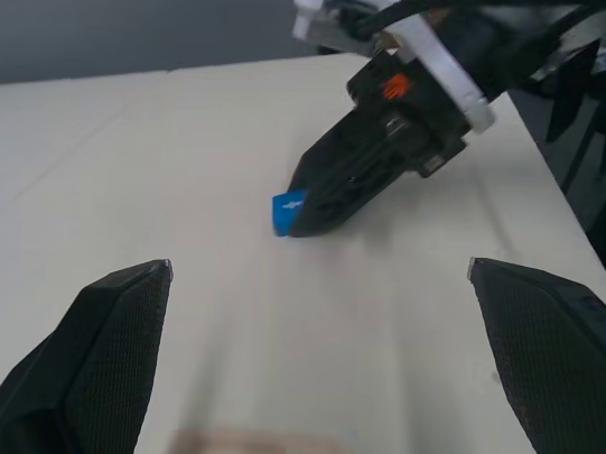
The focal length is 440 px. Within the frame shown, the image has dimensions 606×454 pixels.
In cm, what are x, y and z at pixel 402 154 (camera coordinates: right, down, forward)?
(4.7, -3.5, 21.6)

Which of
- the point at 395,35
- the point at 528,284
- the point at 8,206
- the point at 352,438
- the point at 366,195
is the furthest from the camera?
the point at 8,206

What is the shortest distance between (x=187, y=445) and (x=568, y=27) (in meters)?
0.233

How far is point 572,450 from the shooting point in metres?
0.070

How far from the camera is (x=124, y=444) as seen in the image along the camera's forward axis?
7.3 centimetres

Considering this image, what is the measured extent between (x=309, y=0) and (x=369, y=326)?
0.143 meters

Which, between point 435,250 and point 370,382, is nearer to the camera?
point 370,382

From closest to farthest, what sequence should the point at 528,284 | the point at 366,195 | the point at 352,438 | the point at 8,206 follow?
the point at 528,284, the point at 352,438, the point at 366,195, the point at 8,206

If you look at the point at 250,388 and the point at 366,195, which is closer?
the point at 250,388

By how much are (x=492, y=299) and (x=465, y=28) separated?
150 mm

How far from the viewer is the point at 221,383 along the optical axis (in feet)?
0.599

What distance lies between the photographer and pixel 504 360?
0.299 ft

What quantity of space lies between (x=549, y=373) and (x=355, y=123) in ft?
0.575

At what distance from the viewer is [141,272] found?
0.088 m

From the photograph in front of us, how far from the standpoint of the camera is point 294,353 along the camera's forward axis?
19.1 centimetres

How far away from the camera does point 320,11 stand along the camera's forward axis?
0.194m

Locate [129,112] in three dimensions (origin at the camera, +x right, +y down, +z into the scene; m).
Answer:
(-0.196, -0.129, 0.494)

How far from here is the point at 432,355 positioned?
7.15 inches

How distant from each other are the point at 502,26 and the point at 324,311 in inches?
5.87

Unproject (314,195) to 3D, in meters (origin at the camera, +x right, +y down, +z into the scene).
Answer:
(0.006, -0.017, 0.239)

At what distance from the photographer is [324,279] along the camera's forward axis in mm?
226

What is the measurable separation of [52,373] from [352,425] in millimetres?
126

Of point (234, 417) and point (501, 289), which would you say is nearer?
point (501, 289)
